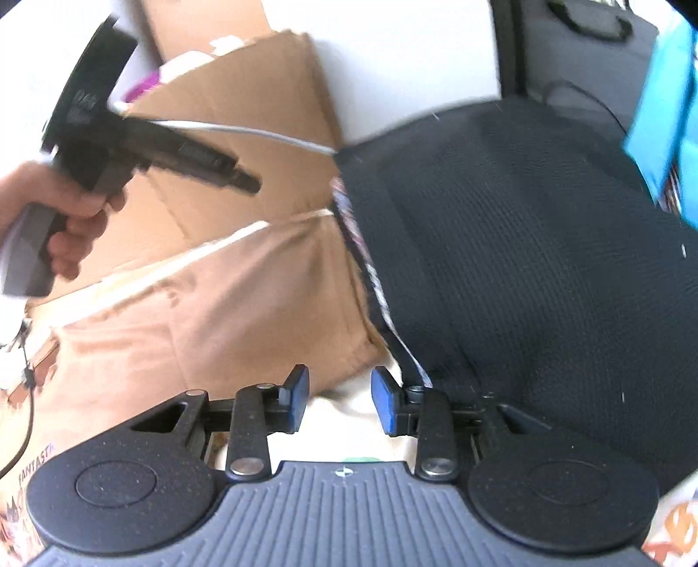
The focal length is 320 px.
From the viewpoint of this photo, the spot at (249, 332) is 212 mm away.
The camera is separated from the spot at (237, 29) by 419 mm.
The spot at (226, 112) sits 266 mm from the camera.
